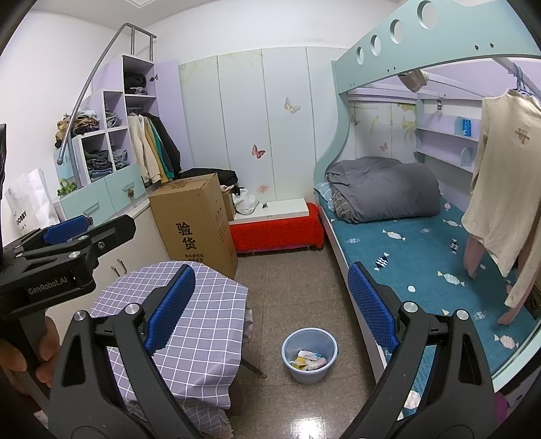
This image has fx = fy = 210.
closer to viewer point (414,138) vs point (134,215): Point (134,215)
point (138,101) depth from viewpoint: 1.35 meters
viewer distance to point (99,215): 0.89 meters
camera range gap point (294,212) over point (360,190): 0.41 meters
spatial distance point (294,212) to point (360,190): 0.60 meters
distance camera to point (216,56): 1.45 meters
